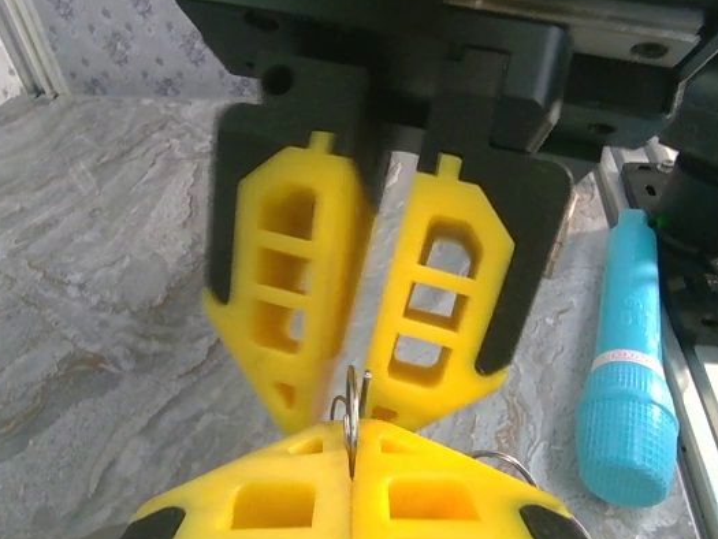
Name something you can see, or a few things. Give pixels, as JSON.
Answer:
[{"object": "thin silvery keyring", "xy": [352, 404]}]

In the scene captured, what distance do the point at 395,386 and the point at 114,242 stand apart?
0.399 metres

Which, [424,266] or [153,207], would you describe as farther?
[153,207]

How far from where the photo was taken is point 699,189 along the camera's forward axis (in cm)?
35.2

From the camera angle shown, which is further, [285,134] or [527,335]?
[527,335]

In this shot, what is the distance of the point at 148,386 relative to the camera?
0.331 metres

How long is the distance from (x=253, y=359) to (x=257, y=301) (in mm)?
12

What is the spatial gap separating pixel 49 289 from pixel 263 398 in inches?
14.28

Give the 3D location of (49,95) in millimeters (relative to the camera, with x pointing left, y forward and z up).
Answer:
(450, 751, 253)

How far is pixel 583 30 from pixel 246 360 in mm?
87

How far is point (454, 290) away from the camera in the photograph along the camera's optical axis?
9.6 centimetres

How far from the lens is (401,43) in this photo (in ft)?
0.297

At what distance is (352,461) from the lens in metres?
0.076

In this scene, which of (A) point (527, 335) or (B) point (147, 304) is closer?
(A) point (527, 335)

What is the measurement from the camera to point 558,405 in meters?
0.309

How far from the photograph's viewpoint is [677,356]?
0.332 m

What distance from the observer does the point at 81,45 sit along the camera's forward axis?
0.722 m

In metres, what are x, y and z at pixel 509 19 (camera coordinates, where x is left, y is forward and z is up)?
(-0.025, 0.087, 0.041)
